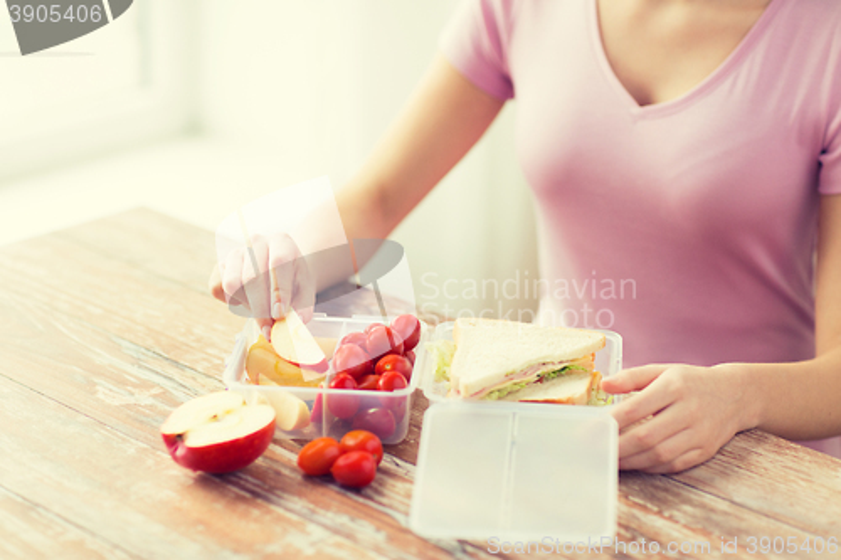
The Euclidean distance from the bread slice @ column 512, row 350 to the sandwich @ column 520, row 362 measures 2.8 cm.
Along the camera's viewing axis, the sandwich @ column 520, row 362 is 88.0 cm out.
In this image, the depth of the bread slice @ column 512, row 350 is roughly 90.7 cm.
